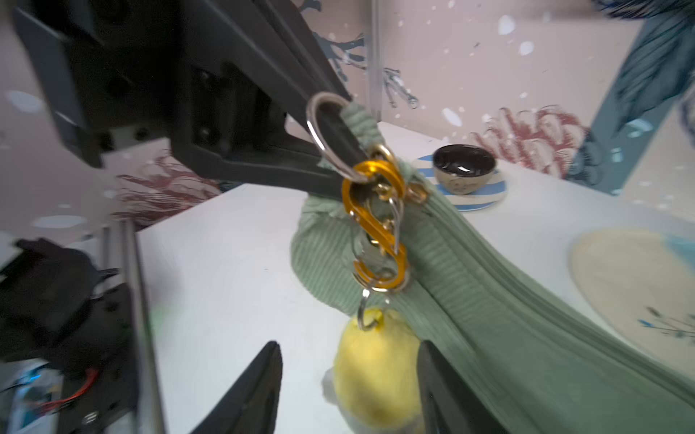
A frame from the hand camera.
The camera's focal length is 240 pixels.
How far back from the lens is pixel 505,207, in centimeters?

~44.4 cm

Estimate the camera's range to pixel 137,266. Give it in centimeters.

~42.9 cm

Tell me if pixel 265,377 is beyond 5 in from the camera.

no

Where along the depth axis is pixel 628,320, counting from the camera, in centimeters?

~27.7 cm

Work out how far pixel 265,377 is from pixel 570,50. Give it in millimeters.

~656 mm

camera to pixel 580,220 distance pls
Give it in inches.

~15.9 in

